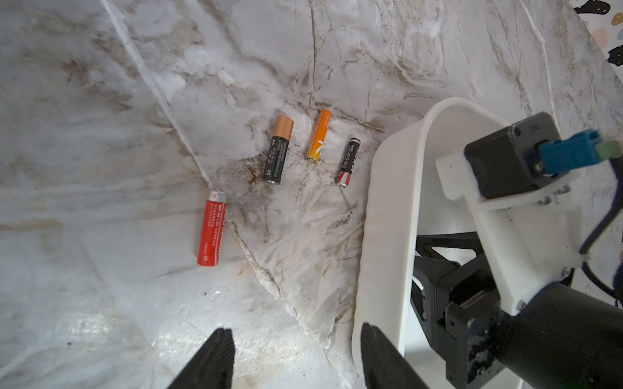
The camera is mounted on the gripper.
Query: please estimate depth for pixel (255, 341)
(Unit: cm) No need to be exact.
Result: approximately 17 cm
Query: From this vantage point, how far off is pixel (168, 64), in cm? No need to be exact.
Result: approximately 16 cm
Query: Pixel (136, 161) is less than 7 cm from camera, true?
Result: no
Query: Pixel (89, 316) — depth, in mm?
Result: approximately 130 mm
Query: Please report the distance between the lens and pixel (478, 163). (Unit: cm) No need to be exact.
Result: approximately 14 cm
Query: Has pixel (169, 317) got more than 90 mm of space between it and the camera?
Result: yes
